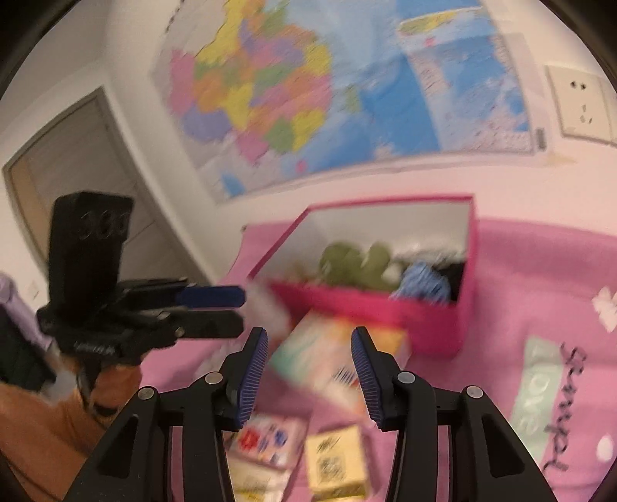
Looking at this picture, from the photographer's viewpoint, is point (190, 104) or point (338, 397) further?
point (190, 104)

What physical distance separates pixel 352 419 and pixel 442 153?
1.094 ft

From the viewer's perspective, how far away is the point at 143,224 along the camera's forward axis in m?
1.182

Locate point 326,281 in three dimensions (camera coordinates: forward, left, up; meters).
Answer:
(0.326, -0.021, -0.016)

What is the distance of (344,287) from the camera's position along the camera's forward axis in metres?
0.304

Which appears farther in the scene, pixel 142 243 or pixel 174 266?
pixel 174 266

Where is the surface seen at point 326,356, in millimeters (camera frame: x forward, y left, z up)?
(215, -15, -82)

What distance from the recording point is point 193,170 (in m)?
0.750

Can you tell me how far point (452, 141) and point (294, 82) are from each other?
26.3cm

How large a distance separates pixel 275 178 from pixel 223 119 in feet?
0.686

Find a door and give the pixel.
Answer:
[77,162]

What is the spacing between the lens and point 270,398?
10.32 inches

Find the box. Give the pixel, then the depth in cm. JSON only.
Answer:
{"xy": [366, 309], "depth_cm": 21.8}

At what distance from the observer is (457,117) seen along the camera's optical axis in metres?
0.205

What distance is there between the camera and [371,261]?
10.35 inches

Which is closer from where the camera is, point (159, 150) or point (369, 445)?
point (369, 445)

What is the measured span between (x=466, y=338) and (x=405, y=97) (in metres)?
0.298

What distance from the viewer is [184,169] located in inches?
31.43

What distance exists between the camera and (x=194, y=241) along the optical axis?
1380mm
